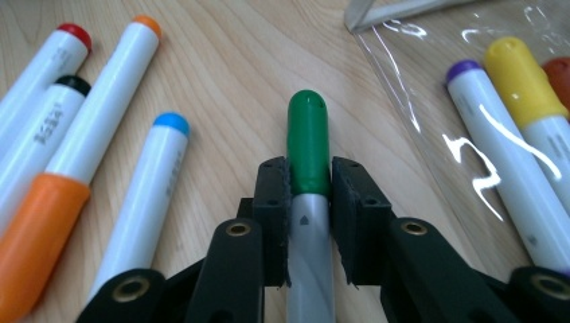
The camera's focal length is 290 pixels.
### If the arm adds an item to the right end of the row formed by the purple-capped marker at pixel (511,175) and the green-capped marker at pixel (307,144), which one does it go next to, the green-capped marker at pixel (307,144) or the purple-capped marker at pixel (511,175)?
The purple-capped marker

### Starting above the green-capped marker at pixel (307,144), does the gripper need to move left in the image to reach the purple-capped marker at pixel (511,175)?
No

